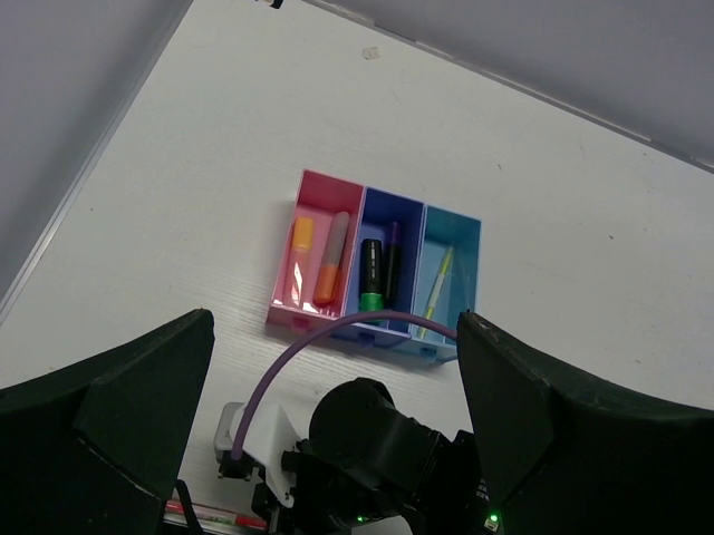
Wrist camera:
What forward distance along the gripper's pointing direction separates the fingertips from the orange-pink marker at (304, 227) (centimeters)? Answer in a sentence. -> The approach-axis offset between the TCP and the orange-pink marker at (304, 227) is 29.3 cm.
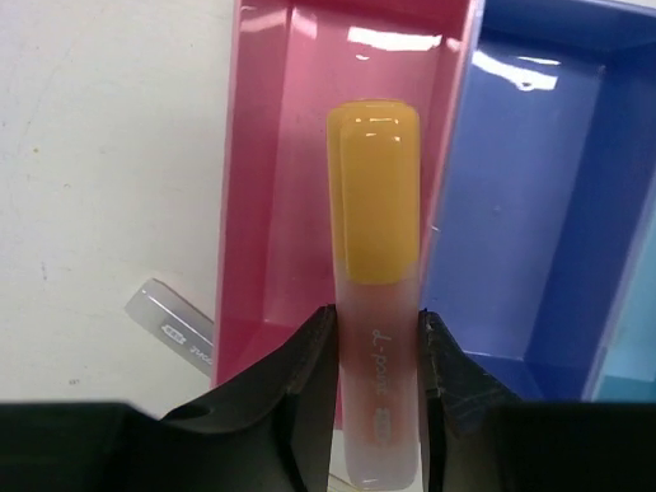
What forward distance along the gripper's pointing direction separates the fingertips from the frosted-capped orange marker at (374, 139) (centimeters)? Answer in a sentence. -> The approach-axis offset between the TCP and the frosted-capped orange marker is 1.4 cm.
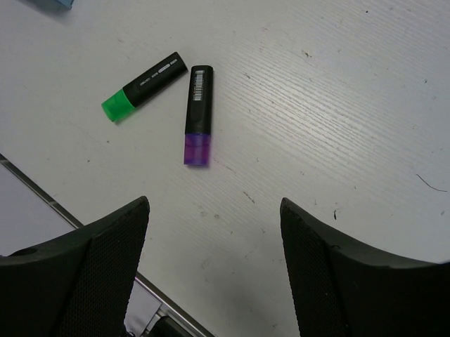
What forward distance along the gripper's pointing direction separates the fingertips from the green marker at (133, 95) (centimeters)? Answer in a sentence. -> The approach-axis offset between the TCP and the green marker at (133, 95) is 17.3 cm.
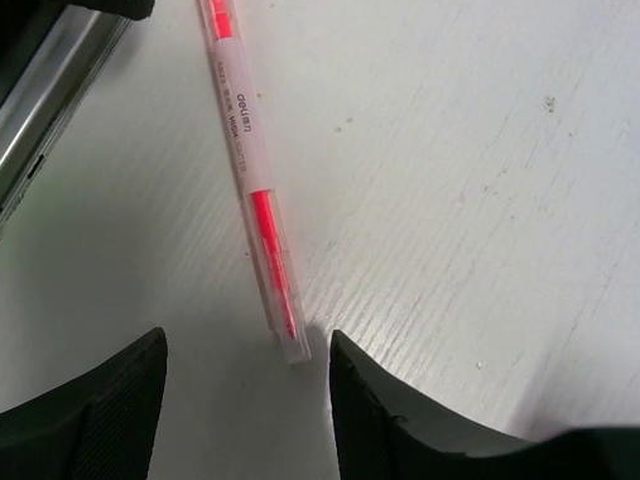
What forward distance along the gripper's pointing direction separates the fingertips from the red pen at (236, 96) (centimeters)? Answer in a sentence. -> The approach-axis offset between the TCP and the red pen is 6.0 cm.
